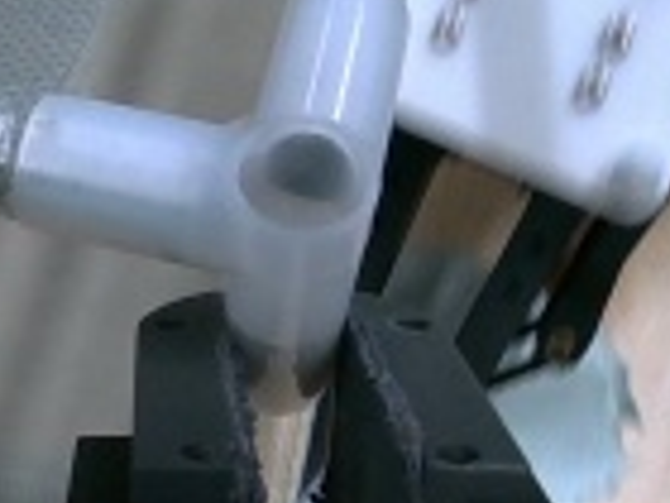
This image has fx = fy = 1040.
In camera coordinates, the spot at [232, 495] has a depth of 3.1 inches.
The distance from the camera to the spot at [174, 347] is 3.8 inches.
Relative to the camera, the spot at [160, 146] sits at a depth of 3.6 inches.
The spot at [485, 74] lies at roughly 6.2 inches from the camera.
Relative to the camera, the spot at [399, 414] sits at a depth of 3.4 inches.
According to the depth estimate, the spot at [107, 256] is 11.8 inches from the camera.
